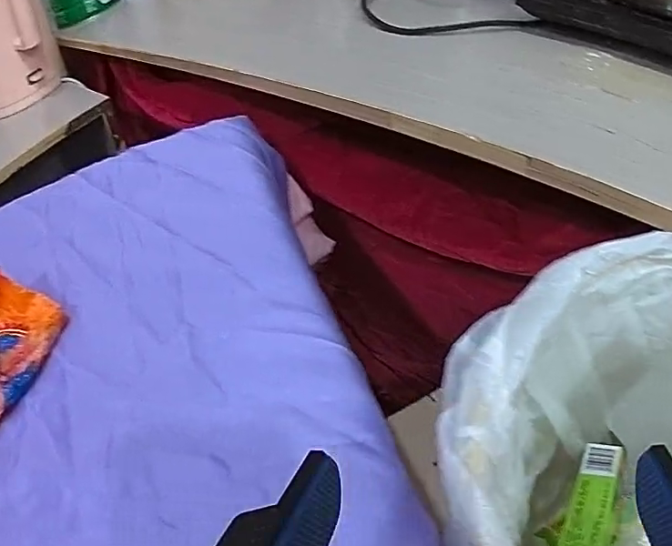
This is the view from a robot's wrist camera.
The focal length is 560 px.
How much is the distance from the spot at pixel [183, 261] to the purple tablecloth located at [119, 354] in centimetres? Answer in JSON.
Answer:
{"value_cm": 8.0}
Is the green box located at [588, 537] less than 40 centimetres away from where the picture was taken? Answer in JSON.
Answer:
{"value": true}
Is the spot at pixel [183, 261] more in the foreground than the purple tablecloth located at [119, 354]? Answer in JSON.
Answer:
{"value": false}
